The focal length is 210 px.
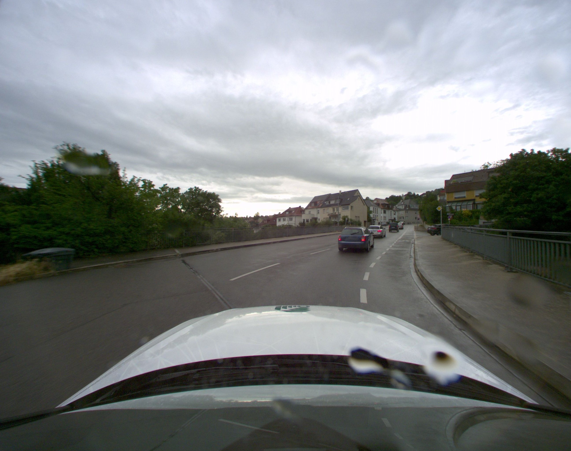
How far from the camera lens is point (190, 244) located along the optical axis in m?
14.8

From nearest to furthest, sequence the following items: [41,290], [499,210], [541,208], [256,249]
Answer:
[41,290] < [256,249] < [541,208] < [499,210]

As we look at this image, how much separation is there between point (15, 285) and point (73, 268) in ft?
5.23

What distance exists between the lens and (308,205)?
7991 centimetres

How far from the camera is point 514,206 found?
1971 centimetres

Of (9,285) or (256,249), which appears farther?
(256,249)

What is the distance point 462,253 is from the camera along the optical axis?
9.94 meters

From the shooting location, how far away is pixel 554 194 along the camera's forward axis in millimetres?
17533

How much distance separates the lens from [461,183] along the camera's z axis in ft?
141

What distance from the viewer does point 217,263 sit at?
8690 millimetres

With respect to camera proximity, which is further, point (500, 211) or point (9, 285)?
point (500, 211)

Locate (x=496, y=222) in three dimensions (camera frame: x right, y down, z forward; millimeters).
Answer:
(21555, -129, 22200)

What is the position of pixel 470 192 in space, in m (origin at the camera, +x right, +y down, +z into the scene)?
(35.53, -6.12, 41.92)

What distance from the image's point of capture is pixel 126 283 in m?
5.65

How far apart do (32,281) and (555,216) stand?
31250mm

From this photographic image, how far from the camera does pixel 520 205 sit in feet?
63.6

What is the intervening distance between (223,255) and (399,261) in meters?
8.53

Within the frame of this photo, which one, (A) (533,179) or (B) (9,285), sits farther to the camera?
(A) (533,179)

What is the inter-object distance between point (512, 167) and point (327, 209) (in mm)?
51312

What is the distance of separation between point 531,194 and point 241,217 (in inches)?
1029

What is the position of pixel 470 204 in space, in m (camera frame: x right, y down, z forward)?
(39.13, -4.11, 46.23)

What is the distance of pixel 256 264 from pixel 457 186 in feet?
166

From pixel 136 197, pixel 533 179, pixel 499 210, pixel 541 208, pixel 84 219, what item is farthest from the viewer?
pixel 499 210
